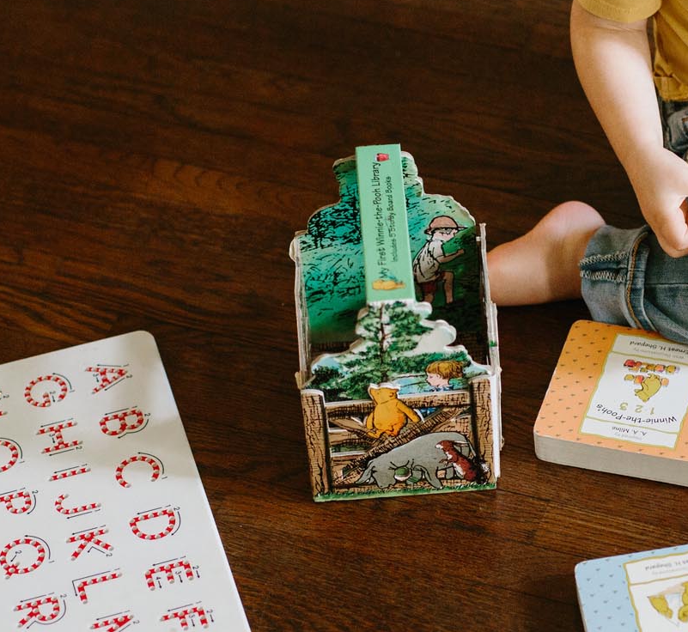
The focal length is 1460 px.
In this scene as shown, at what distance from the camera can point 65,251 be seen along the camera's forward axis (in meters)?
1.30

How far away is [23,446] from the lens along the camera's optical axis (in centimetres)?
112

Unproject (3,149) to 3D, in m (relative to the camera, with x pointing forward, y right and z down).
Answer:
(1.41, -0.32, -0.15)

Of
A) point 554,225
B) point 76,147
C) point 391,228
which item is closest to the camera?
point 391,228

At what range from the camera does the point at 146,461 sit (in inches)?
43.4

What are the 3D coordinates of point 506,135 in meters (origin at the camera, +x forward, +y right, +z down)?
(1.36, 0.15, -0.17)

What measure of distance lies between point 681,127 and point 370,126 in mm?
341

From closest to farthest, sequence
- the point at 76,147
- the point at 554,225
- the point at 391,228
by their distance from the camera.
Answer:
the point at 391,228
the point at 554,225
the point at 76,147

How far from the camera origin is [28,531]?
1.06 m

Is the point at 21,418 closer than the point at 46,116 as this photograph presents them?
Yes

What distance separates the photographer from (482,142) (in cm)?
136

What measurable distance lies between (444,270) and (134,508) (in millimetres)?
286

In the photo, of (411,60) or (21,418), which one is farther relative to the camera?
(411,60)

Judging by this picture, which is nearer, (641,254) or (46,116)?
(641,254)

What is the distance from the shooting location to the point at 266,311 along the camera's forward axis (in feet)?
4.04

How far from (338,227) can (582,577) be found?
0.30 m

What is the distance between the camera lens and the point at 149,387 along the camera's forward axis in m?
1.16

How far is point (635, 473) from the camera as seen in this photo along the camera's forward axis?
1.06 meters

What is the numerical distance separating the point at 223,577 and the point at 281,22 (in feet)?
2.24

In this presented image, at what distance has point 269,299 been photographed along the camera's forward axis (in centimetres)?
124

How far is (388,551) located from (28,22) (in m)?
0.76

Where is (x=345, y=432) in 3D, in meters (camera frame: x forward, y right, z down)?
(1.02, 0.00, 0.08)

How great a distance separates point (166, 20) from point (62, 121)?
174 millimetres
